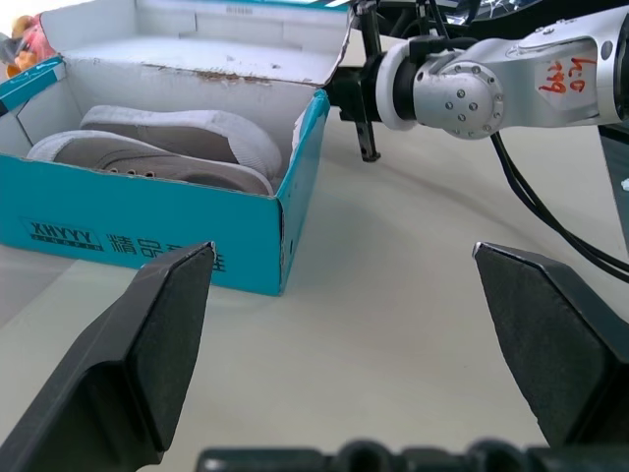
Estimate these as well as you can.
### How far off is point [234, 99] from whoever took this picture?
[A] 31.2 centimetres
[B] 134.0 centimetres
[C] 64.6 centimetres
[A]

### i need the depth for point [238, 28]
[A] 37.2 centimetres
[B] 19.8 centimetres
[A]

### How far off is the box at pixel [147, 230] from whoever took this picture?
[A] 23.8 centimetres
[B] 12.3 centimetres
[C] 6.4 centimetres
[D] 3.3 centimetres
[A]

